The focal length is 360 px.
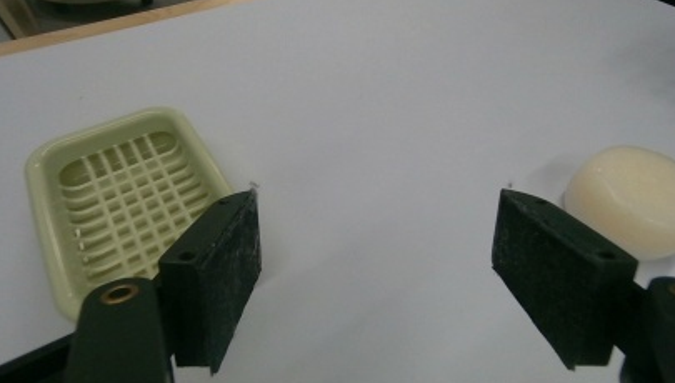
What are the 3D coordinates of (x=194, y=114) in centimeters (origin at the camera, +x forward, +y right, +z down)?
(26.8, -10.6, -5.7)

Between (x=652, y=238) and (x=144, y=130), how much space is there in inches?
11.50

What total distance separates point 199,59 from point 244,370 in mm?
260

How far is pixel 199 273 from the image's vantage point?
0.219ft

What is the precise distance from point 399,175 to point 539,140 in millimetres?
114

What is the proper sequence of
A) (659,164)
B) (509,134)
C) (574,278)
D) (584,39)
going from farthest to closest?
(584,39), (509,134), (659,164), (574,278)

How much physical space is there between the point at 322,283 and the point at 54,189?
0.150 metres

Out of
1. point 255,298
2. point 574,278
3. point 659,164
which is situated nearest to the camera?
point 574,278

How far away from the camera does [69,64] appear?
11.94 inches

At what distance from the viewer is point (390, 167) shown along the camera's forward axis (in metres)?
0.241

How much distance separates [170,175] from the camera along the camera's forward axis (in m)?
0.210

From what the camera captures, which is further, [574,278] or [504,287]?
[504,287]

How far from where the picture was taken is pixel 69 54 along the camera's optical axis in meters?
0.313

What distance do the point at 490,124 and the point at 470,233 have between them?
0.347ft

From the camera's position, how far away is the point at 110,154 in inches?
8.58

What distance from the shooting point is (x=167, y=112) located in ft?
0.726

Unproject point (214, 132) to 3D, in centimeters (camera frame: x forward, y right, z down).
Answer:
(25.7, -8.8, -4.2)

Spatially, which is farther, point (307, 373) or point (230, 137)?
point (230, 137)

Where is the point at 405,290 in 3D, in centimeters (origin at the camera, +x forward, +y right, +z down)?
(18.7, 3.5, 5.1)

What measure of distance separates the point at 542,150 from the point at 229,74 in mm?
251

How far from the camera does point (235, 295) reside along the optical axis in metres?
0.084

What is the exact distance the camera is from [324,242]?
204 millimetres

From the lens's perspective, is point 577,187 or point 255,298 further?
point 577,187
